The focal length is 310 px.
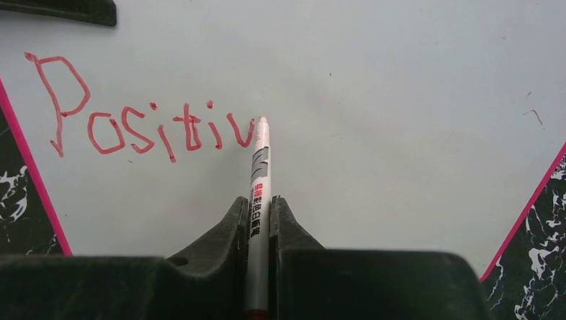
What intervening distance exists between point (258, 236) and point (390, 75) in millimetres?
151

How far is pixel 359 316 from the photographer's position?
0.03 meters

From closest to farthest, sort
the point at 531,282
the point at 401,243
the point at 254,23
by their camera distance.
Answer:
the point at 254,23
the point at 401,243
the point at 531,282

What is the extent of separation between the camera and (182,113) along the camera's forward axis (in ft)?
0.68

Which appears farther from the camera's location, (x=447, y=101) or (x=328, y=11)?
(x=447, y=101)

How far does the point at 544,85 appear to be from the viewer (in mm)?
230

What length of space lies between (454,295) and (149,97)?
20.3 cm

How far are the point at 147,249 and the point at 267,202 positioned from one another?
0.17 metres

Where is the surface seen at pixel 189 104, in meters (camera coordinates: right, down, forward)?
(-0.062, -0.036, 0.204)

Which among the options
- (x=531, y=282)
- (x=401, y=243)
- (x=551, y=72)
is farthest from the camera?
(x=531, y=282)

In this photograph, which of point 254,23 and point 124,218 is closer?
point 254,23

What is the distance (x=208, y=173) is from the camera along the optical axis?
23.3 cm

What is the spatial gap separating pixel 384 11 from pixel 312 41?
4.6 cm

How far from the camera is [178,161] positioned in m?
0.22

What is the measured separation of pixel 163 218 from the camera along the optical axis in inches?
9.76

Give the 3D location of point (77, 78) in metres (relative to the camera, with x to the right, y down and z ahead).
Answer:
(-0.125, -0.050, 0.187)

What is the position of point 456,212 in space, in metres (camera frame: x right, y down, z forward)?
(0.157, 0.048, 0.284)

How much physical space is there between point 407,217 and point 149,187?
8.67 inches

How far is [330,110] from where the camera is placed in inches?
8.58

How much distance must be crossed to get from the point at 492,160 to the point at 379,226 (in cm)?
10.6

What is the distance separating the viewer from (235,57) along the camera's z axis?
0.19 m

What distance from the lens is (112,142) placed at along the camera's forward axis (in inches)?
8.29
